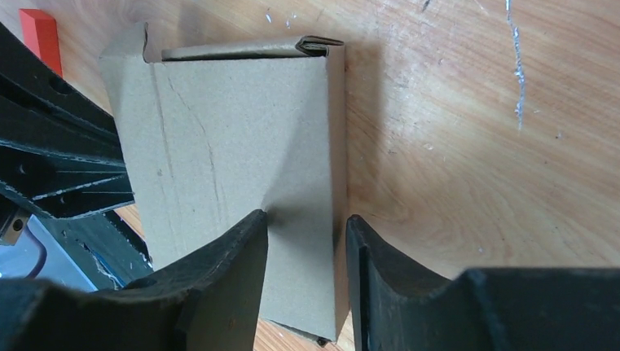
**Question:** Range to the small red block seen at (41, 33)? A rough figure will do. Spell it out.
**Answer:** two hundred sixty-one millimetres

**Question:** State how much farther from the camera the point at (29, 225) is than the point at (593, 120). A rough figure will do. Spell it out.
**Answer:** three hundred fifty-three millimetres

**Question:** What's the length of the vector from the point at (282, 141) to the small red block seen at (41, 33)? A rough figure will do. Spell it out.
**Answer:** two hundred forty-four millimetres

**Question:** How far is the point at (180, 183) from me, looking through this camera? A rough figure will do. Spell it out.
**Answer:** one hundred sixty-two millimetres

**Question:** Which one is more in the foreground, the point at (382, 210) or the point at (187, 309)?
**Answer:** the point at (187, 309)

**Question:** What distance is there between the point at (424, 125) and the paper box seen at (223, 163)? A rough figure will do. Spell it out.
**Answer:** eighty-two millimetres

